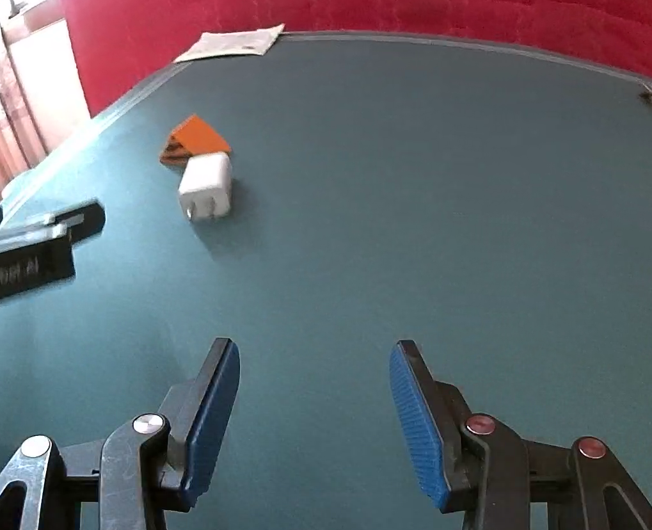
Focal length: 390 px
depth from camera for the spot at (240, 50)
Roughly 471 millimetres from the viewpoint.
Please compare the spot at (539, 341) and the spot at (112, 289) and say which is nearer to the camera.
I'd say the spot at (539, 341).
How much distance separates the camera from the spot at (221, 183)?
226 millimetres from the camera.
